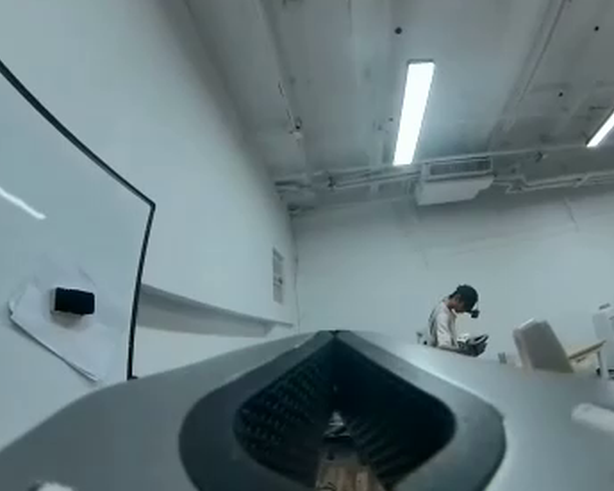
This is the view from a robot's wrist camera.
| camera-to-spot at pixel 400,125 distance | 2.08 m |
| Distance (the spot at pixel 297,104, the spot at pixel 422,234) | 2.30 m |
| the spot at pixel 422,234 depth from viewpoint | 3.40 m |
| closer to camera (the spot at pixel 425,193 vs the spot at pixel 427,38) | the spot at pixel 427,38 |
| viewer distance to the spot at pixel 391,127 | 2.72 m |
